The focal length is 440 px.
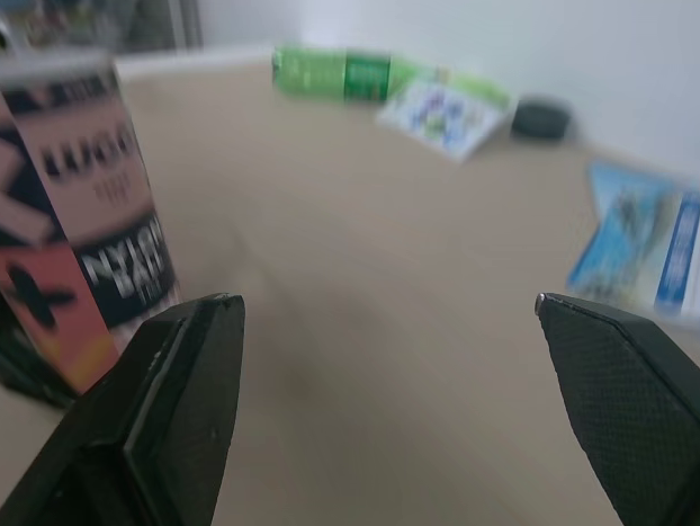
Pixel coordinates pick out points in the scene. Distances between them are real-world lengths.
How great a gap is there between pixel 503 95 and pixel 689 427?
0.590 metres

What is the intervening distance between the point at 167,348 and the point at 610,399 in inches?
2.89

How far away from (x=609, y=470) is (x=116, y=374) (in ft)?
0.266

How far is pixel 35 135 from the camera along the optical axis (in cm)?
14.1

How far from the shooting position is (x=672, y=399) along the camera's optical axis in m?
0.061

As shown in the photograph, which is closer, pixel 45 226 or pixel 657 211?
pixel 45 226

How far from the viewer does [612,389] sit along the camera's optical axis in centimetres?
7.4

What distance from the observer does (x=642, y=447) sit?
6.7 centimetres

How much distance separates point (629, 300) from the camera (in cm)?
31.5

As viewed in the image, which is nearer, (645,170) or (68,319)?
(68,319)

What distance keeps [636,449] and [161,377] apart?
0.237 ft

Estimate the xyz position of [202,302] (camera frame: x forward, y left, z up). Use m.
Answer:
(0.082, 0.027, -0.007)

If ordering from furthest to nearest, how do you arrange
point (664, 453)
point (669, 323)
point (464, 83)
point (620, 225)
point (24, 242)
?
1. point (464, 83)
2. point (620, 225)
3. point (669, 323)
4. point (24, 242)
5. point (664, 453)

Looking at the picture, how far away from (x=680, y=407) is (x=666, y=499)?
14mm

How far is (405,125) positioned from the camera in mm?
578

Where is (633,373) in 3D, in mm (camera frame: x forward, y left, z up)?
(69, -44, -17)

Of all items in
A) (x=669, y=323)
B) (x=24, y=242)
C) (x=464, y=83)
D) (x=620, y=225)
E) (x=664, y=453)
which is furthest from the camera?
(x=464, y=83)

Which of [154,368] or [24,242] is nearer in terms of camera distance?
[154,368]

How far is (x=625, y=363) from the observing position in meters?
0.071

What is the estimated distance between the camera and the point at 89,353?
0.628 feet

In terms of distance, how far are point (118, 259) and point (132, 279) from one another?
0.040 feet

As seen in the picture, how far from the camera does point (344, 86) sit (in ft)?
2.017

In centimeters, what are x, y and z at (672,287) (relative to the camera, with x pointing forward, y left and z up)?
(32.4, -23.9, -1.8)
